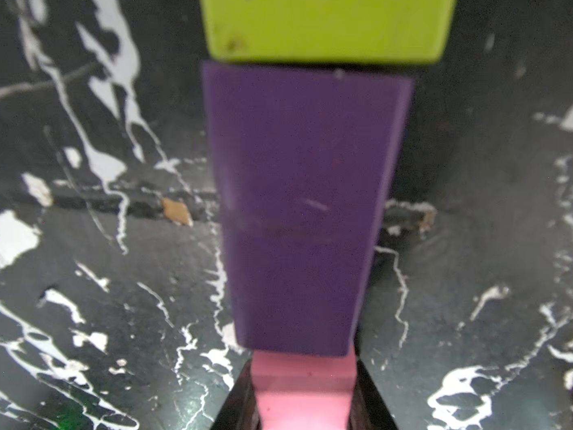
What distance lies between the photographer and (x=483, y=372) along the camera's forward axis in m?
0.086

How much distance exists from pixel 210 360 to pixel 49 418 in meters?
0.106

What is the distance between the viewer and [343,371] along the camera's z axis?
0.069 meters

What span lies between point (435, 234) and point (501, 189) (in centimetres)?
1.6

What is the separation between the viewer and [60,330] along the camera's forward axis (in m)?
0.101

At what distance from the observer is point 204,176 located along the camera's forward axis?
0.063m

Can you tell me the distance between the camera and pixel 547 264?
6.2cm

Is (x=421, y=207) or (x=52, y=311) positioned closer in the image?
(x=421, y=207)

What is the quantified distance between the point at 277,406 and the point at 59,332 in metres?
0.081

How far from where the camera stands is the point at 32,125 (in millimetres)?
62

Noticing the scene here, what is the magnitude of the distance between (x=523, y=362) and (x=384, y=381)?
4.5cm

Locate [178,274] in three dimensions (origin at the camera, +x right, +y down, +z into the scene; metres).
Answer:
(-0.030, 0.016, 0.080)

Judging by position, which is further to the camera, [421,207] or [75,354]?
[75,354]

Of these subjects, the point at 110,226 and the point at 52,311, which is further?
the point at 52,311

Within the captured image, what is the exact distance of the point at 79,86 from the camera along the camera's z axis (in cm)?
5.6

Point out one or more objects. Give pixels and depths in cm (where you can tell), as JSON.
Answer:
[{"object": "purple block", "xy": [301, 205]}, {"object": "pink block", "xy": [301, 411], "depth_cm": 7.8}, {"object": "lime green block", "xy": [327, 11]}]

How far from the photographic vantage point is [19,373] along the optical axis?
120 mm

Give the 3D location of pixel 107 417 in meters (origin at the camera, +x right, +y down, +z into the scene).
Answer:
(-0.083, 0.088, 0.134)
